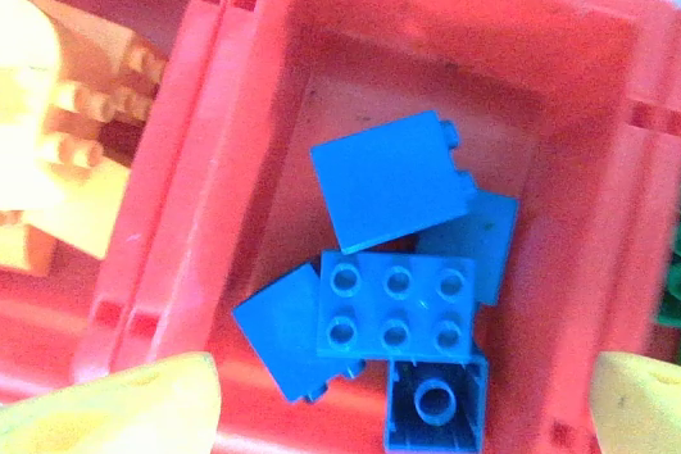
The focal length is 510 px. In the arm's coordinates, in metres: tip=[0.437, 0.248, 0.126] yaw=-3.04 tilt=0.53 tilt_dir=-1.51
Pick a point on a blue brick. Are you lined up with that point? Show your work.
Blue brick: pixel (390, 304)
Spot straight below the gripper: (399, 317)
Error right in the image ~ -0.003 m
Error up in the image ~ 0.004 m
Image right, in the arm's axes = (cos(yaw), sin(yaw)) = (cos(-3.04), sin(-3.04)) = (-0.995, -0.101)
Image up, in the arm's axes = (-sin(yaw), cos(yaw)) = (0.101, -0.995)
Move = error right * image right + error up * image up = -0.003 * (-0.995, -0.101) + 0.004 * (0.101, -0.995) = (0.003, -0.004) m
Goal = tip + move = (0.437, 0.248) + (0.003, -0.004) = (0.440, 0.244) m
Length of the move = sqrt(0.003**2 + (-0.004)**2) = 0.005 m
Lined up (within 0.02 m)? 0.005 < 0.02, so yes
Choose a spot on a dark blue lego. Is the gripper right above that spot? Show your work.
Dark blue lego: pixel (435, 412)
Spot straight below the gripper: (399, 317)
Error right in the image ~ 0.013 m
Error up in the image ~ -0.033 m
Image right, in the arm's axes = (cos(yaw), sin(yaw)) = (cos(-3.04), sin(-3.04)) = (-0.995, -0.101)
Image up, in the arm's axes = (-sin(yaw), cos(yaw)) = (0.101, -0.995)
Move = error right * image right + error up * image up = 0.013 * (-0.995, -0.101) + (-0.033) * (0.101, -0.995) = (-0.016, 0.032) m
Goal = tip + move = (0.437, 0.248) + (-0.016, 0.032) = (0.421, 0.280) m
Length of the move = sqrt((-0.016)**2 + 0.032**2) = 0.036 m
Lined up (within 0.02 m)? 0.036 >= 0.02, so no
